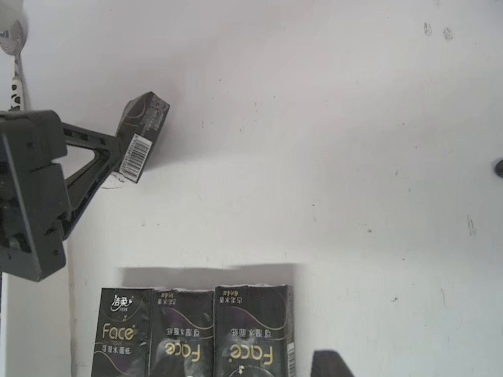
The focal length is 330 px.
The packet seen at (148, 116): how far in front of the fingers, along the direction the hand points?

approx. 7.0 inches

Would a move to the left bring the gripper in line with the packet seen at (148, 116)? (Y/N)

Y

